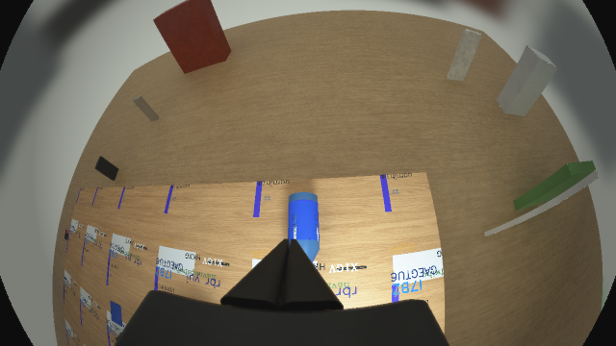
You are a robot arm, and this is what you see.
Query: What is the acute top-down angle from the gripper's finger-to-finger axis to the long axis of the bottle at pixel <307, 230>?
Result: 89 degrees.
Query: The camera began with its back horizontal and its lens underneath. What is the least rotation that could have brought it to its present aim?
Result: 28 degrees.
